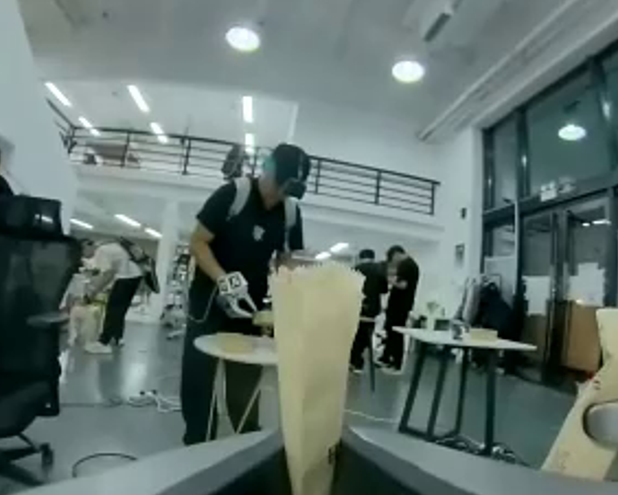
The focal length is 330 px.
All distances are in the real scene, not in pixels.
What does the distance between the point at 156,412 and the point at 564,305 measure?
4787mm

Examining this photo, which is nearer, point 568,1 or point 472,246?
point 568,1

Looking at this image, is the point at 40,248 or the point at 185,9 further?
the point at 185,9

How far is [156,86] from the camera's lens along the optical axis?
6168 mm

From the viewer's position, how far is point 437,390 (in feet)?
5.749

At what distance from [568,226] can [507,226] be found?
1184 millimetres

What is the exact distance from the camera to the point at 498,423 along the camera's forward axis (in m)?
2.400

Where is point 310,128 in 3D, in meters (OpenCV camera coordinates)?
(0.019, -2.426, 6.522)

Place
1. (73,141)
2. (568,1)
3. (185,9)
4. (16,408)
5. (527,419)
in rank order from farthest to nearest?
(73,141) → (185,9) → (568,1) → (527,419) → (16,408)

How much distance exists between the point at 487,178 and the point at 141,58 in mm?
6994

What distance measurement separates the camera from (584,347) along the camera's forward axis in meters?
3.314

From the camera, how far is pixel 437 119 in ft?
19.974

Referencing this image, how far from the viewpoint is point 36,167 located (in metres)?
2.825

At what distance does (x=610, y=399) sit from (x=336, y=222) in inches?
240.40

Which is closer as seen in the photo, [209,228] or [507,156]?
[209,228]

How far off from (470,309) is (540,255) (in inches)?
52.82

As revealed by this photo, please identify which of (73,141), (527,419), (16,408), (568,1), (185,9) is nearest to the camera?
(16,408)

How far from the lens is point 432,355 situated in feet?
16.333

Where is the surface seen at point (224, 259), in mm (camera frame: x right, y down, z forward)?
(-390, 55, 1504)

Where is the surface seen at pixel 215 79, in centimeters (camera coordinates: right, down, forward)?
(-186.2, -337.8, 616.7)

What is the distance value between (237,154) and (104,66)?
138.88 inches

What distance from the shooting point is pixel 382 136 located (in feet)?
21.778

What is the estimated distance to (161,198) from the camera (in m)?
5.765
